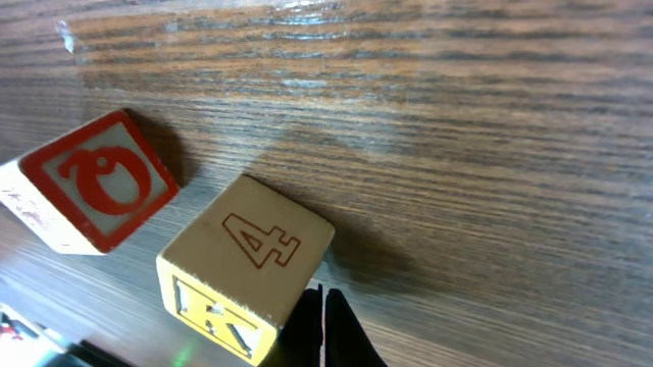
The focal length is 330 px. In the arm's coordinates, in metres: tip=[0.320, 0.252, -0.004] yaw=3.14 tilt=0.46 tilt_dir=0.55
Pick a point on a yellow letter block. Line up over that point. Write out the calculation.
Yellow letter block: pixel (237, 265)
Where the gripper would land: (333, 282)
Error right in the picture ≈ -0.014 m
Error up in the picture ≈ 0.027 m
Picture right, in the arm's axes = (cos(yaw), sin(yaw)) = (cos(3.14), sin(3.14)) = (-1.000, 0.002)
Picture up, in the arm's axes = (-sin(yaw), cos(yaw)) = (-0.002, -1.000)
Move = error right · picture right + error up · picture up = -0.014 · (-1.000, 0.002) + 0.027 · (-0.002, -1.000) = (0.014, -0.027) m
Target = tip + move = (0.320, 0.252) + (0.014, -0.027) = (0.334, 0.225) m
Length of the move = √(0.014² + (-0.027)²) = 0.030 m
Lined up before the move (within 0.02 m)? 0.030 ≥ 0.02, so no
